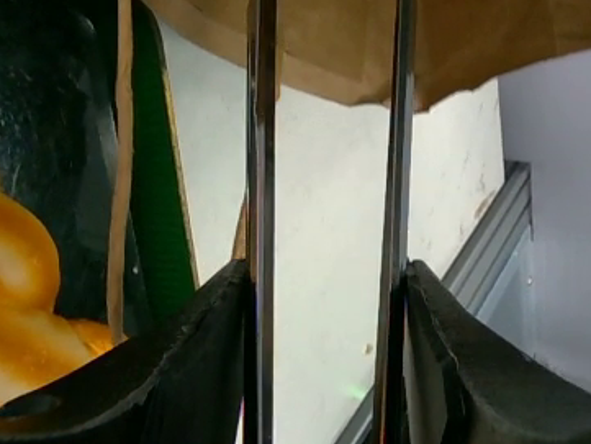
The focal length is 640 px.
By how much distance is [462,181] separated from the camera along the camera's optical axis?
510 mm

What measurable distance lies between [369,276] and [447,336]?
31.7cm

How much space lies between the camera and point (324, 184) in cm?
35.3

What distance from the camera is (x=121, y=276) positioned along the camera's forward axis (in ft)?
0.806

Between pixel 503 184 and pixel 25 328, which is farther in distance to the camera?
pixel 503 184

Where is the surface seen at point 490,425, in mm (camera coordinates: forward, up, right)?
(65, -20, 20)

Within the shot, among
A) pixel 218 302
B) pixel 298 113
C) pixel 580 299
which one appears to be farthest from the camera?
pixel 580 299

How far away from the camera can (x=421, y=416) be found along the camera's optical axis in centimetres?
9.9

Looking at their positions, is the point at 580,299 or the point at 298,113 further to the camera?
the point at 580,299

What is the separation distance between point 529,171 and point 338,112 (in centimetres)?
35.5

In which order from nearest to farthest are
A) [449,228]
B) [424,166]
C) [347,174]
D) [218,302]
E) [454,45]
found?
1. [218,302]
2. [454,45]
3. [347,174]
4. [424,166]
5. [449,228]

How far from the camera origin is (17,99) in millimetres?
205

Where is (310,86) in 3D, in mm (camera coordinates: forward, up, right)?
(233, 50, 6)

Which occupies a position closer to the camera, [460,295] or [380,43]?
[380,43]

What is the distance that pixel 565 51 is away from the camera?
0.201 m

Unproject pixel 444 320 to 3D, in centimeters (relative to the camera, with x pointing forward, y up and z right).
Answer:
(10.6, -1.6, 2.5)

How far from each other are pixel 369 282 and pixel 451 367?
0.330 metres

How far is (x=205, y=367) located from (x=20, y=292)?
0.103 metres

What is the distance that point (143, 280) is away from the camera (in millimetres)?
260

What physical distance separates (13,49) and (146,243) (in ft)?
0.278

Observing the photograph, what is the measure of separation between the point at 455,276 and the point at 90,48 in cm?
38.5

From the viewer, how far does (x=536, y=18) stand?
0.214 metres

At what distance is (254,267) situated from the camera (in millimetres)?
138
